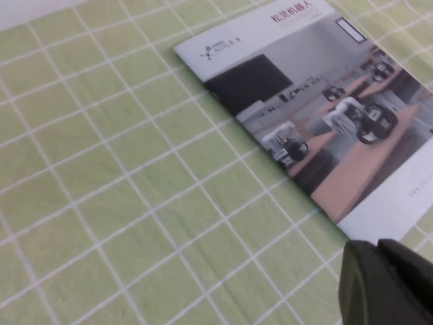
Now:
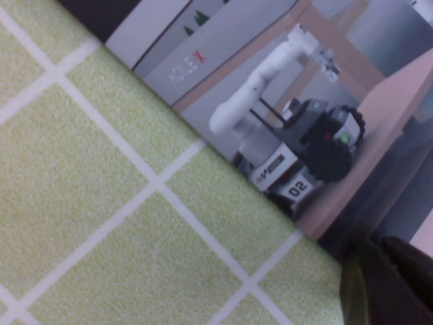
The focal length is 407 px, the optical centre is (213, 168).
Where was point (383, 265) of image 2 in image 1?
on the gripper
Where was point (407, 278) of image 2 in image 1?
on the gripper
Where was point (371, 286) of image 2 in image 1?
on the gripper
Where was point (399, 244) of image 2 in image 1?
on the gripper
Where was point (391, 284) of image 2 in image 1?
on the gripper
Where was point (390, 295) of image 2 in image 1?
on the gripper
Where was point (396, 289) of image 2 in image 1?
on the gripper
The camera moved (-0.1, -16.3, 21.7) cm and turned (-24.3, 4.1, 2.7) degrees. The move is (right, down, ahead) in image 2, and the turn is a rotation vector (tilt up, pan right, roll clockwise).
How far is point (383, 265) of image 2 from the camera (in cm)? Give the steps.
Match in image 1: it moves with the camera, so can't triangulate
Estimated depth ≈ 9.3 cm
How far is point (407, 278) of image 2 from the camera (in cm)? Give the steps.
Match in image 1: it moves with the camera, so can't triangulate
Estimated depth ≈ 9.3 cm
